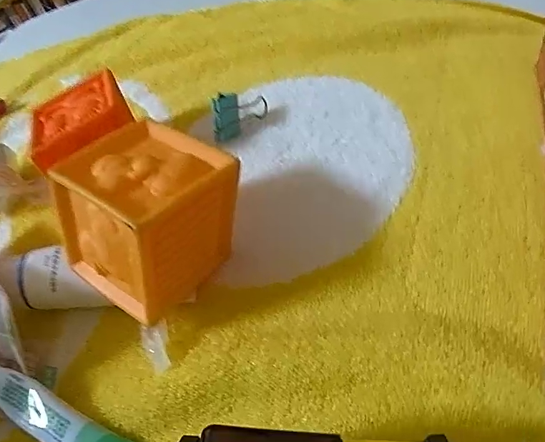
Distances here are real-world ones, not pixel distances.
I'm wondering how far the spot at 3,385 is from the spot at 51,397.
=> 2.9 cm
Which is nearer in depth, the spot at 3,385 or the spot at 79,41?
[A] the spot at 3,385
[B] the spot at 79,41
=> [A] the spot at 3,385
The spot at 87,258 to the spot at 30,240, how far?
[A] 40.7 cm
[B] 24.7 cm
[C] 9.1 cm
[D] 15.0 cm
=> [C] 9.1 cm
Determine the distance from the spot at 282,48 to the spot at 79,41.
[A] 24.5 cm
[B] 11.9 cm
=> [A] 24.5 cm
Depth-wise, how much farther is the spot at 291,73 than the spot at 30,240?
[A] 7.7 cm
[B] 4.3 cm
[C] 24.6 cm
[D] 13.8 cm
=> [B] 4.3 cm
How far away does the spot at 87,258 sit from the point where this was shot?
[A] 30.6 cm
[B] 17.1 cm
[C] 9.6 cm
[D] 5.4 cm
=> [B] 17.1 cm
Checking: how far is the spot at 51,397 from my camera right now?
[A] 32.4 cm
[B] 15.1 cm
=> [B] 15.1 cm
